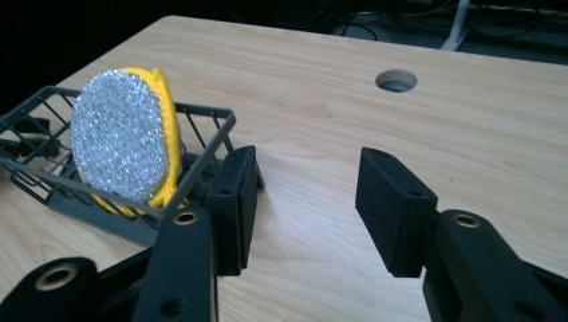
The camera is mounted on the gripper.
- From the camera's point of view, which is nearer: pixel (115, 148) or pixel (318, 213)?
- pixel (115, 148)
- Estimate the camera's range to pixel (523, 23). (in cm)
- 138.9 centimetres
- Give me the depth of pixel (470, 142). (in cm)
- 28.0 centimetres
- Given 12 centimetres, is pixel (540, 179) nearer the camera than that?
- no
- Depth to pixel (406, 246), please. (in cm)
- 7.9 centimetres
